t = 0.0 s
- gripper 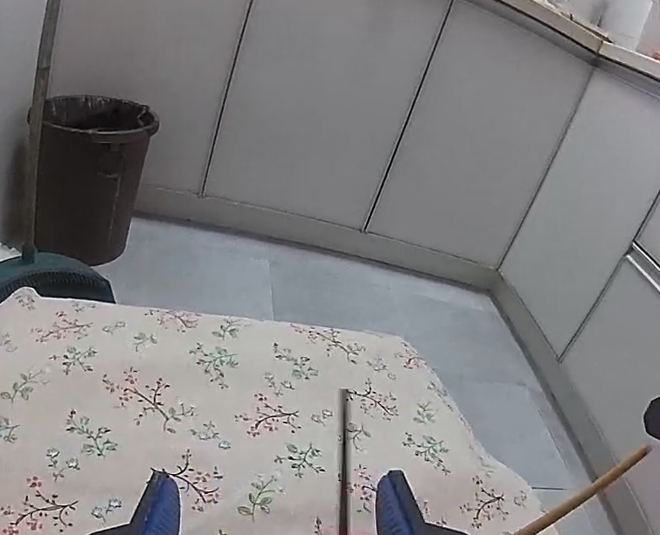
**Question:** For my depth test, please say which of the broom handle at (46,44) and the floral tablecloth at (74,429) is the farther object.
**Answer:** Of the two, the broom handle at (46,44) and the floral tablecloth at (74,429), the farther is the broom handle.

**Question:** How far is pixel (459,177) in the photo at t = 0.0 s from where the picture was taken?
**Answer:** Relative to the camera, pixel (459,177) in the photo at t = 0.0 s sits at a depth of 1302mm.

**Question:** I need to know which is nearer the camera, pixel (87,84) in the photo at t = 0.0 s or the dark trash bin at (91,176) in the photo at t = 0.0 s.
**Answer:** Of the two, pixel (87,84) in the photo at t = 0.0 s and the dark trash bin at (91,176) in the photo at t = 0.0 s, the one nearest the camera is the dark trash bin at (91,176) in the photo at t = 0.0 s.

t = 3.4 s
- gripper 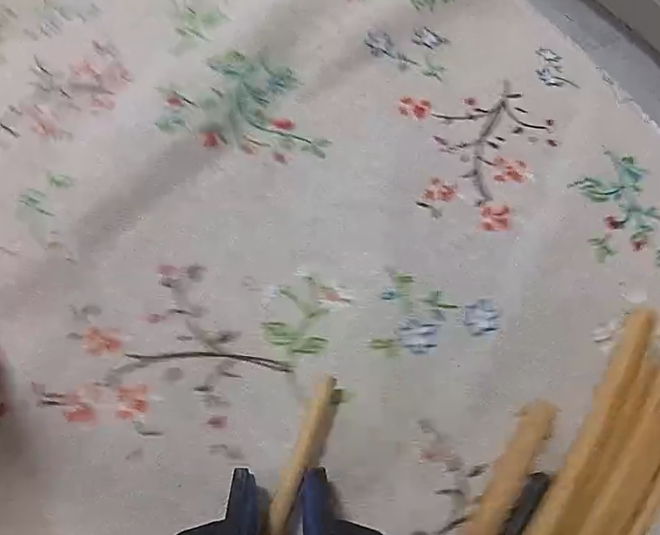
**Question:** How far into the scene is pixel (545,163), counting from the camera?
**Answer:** Measured from the camera, pixel (545,163) is 161mm away.

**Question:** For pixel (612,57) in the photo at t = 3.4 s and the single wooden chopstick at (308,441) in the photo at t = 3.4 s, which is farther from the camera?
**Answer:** Between the single wooden chopstick at (308,441) in the photo at t = 3.4 s and pixel (612,57) in the photo at t = 3.4 s, the one that lies farther from the camera is pixel (612,57) in the photo at t = 3.4 s.

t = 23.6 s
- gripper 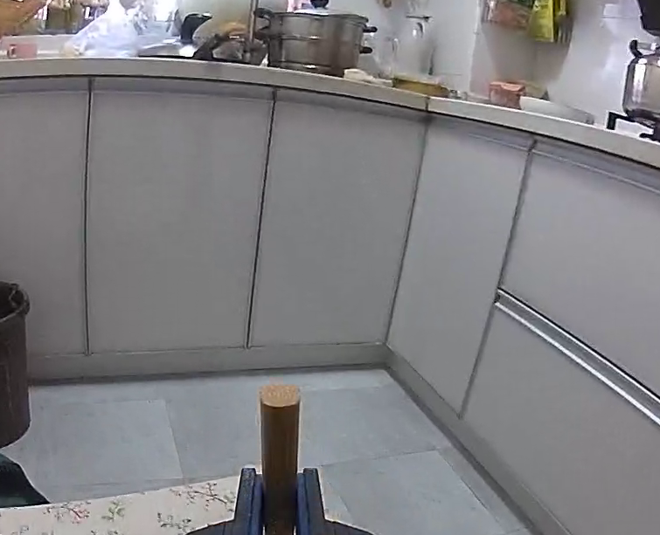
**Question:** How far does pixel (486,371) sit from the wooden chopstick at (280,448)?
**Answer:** The wooden chopstick at (280,448) and pixel (486,371) sit about 1104mm from each other.

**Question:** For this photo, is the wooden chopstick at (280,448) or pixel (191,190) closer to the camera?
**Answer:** Checking the wooden chopstick at (280,448) against pixel (191,190), the one with less depth is the wooden chopstick at (280,448).

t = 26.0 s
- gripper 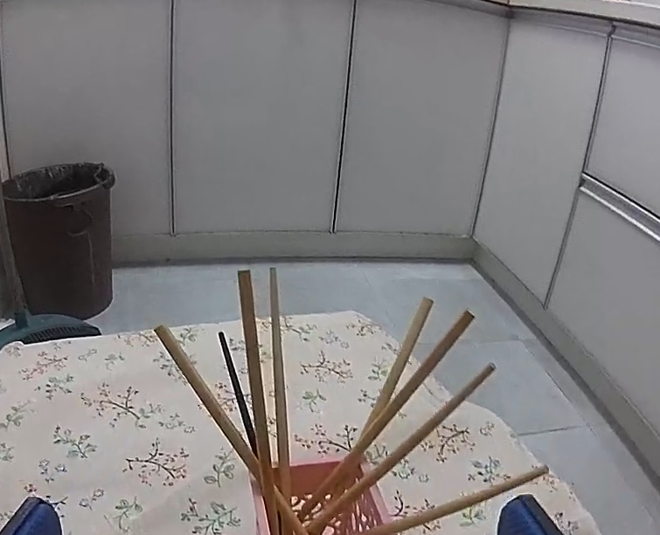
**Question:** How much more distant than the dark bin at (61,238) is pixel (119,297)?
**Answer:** Compared with the dark bin at (61,238), pixel (119,297) is farther from the lens by 217mm.

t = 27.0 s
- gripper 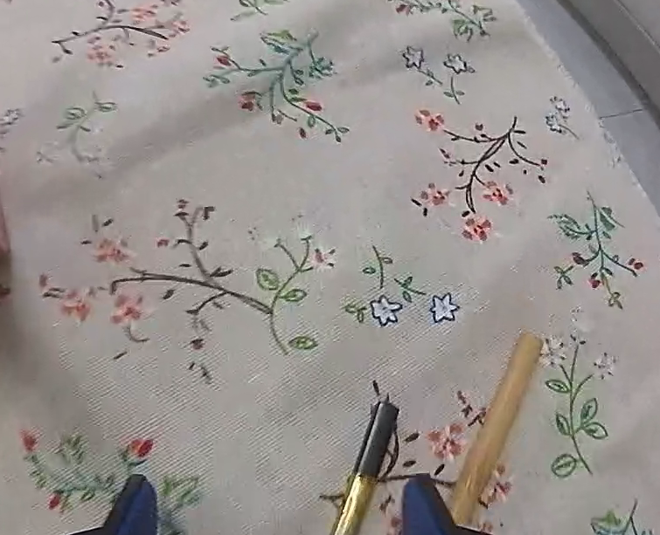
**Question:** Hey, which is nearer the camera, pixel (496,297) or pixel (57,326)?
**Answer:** When pixel (496,297) and pixel (57,326) are compared by distance to the camera, the closer is pixel (57,326).

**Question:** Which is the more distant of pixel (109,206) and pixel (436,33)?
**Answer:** Comparing pixel (436,33) and pixel (109,206), the more distant object is pixel (436,33).

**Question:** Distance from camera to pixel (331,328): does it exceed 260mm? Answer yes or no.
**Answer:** No.

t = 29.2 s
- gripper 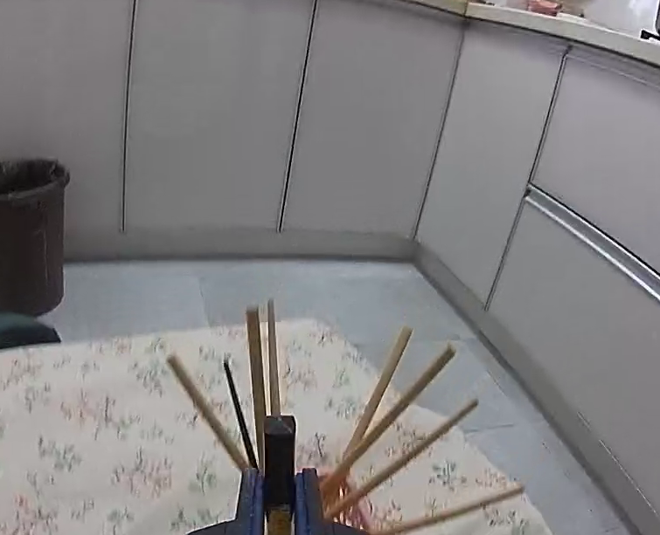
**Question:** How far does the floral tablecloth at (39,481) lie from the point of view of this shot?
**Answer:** Seen from the camera, the floral tablecloth at (39,481) lies at a depth of 401mm.

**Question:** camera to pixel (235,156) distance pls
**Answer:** Pixel (235,156) is at a depth of 1287mm.

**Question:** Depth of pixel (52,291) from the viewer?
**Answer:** Looking through the camera, pixel (52,291) is about 1062mm away.

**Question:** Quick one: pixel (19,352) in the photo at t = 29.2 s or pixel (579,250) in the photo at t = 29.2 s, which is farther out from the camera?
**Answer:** Of pixel (579,250) in the photo at t = 29.2 s and pixel (19,352) in the photo at t = 29.2 s, the one sitting further away is pixel (579,250) in the photo at t = 29.2 s.

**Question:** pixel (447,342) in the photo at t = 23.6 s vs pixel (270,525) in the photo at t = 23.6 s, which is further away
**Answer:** Depth comparison of pixel (447,342) in the photo at t = 23.6 s and pixel (270,525) in the photo at t = 23.6 s: the farther is pixel (447,342) in the photo at t = 23.6 s.

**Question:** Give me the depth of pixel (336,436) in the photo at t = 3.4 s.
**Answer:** The distance between the camera and pixel (336,436) in the photo at t = 3.4 s comes out to 127mm.

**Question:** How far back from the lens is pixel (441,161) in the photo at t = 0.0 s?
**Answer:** By my estimate, pixel (441,161) in the photo at t = 0.0 s is 1272mm from the camera.

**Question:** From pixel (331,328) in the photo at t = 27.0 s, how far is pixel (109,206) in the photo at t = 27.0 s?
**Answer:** The actual distance between pixel (331,328) in the photo at t = 27.0 s and pixel (109,206) in the photo at t = 27.0 s is close to 80mm.

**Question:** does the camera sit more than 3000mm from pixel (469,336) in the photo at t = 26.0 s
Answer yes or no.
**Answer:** No.

